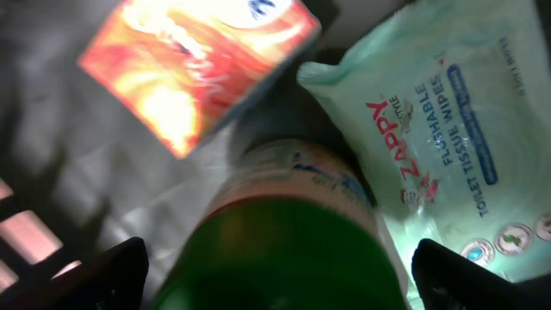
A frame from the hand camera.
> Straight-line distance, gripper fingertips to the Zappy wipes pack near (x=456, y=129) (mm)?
The Zappy wipes pack near (x=456, y=129) is 79 millimetres away.
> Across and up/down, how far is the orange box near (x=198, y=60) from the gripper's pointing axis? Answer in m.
The in-plane displacement from the gripper axis to the orange box near (x=198, y=60) amounts to 0.026 metres left and 0.059 metres up.
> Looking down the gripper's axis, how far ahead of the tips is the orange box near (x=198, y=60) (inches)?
I'd say 1.1 inches.
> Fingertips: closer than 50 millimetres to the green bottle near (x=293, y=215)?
yes
